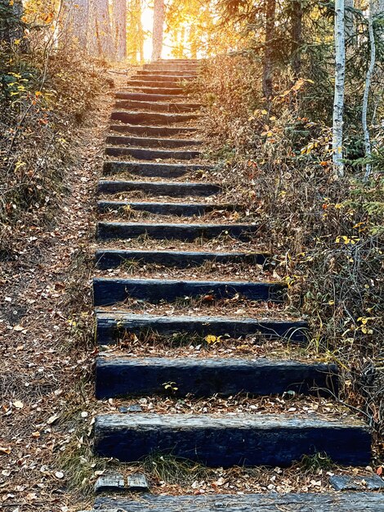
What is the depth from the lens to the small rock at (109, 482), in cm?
297.9
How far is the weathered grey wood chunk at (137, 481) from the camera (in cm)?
300.6
